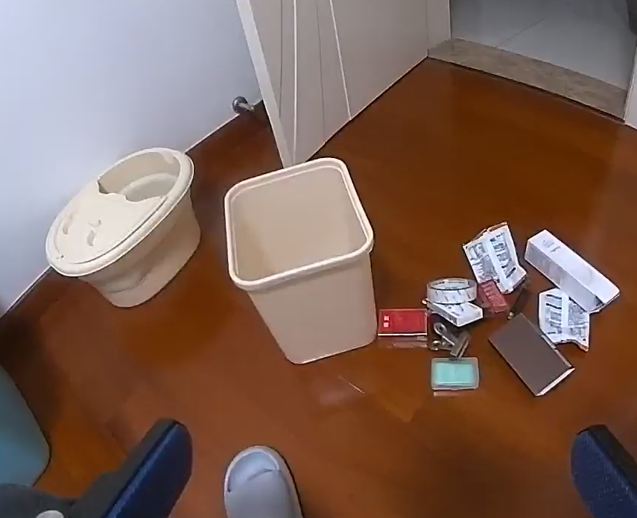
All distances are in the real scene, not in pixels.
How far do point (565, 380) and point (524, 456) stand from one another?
6.38 inches

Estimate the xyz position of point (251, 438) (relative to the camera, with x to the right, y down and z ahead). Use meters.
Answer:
(-0.122, 0.307, 0.752)

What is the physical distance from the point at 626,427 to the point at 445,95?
112.1 cm

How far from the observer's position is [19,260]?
98.0cm

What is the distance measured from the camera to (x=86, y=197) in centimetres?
99.2

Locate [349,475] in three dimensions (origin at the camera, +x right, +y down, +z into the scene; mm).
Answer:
(44, 342, 677)

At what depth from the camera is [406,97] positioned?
140.0cm

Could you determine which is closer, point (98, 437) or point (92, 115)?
point (98, 437)

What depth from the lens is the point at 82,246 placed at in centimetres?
87.3

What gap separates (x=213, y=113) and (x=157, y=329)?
64.5 centimetres

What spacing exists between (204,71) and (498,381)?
105.9 cm

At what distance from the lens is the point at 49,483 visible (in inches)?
29.61

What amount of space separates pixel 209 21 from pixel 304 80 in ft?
1.075

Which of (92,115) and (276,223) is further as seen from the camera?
(92,115)

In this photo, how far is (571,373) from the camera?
2.305 ft

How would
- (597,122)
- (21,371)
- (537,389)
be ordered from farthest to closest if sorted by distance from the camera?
(597,122) > (21,371) > (537,389)

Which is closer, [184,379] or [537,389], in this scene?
[537,389]

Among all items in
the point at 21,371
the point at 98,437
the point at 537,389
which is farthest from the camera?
the point at 21,371

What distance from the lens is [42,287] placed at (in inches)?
41.31

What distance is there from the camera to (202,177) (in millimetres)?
1297

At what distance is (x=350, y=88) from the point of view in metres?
1.272

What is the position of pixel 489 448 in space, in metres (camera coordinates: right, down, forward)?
(0.269, 0.301, 0.655)

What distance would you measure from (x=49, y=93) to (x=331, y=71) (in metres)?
0.721
